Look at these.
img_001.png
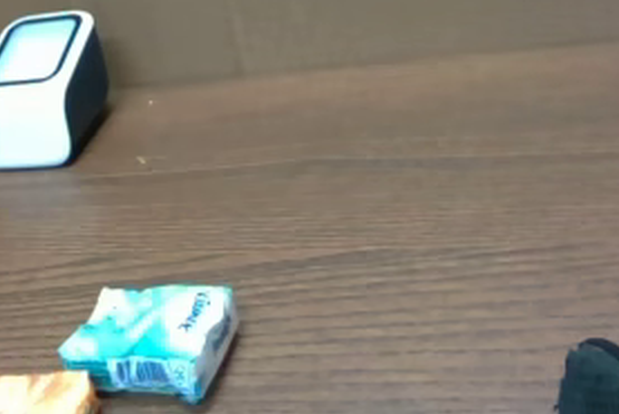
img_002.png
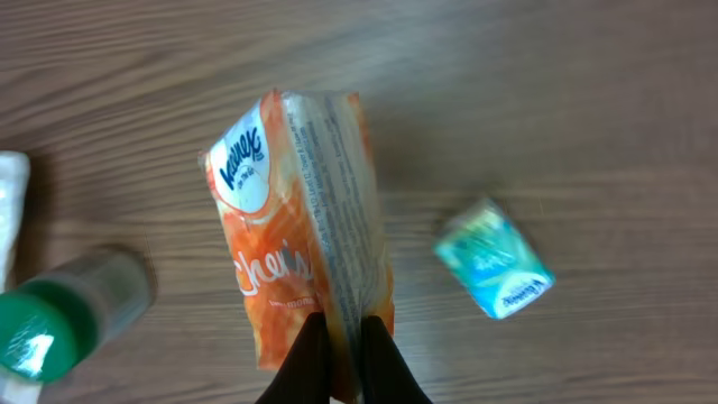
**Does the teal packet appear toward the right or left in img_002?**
Right

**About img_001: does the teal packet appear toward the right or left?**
Left

